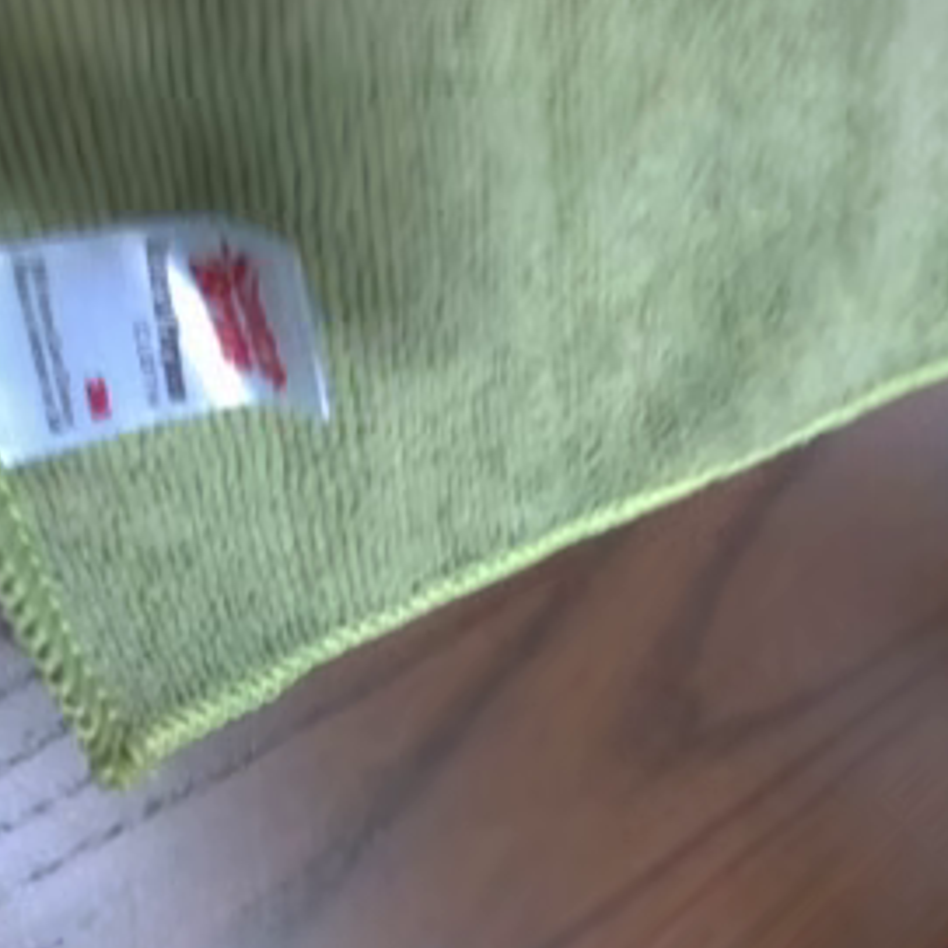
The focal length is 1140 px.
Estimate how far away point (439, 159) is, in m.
0.138
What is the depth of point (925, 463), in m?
0.222
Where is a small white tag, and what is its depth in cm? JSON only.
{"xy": [131, 323], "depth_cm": 12.3}
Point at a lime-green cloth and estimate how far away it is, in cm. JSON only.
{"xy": [673, 211], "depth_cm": 16.2}
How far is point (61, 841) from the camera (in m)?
0.143
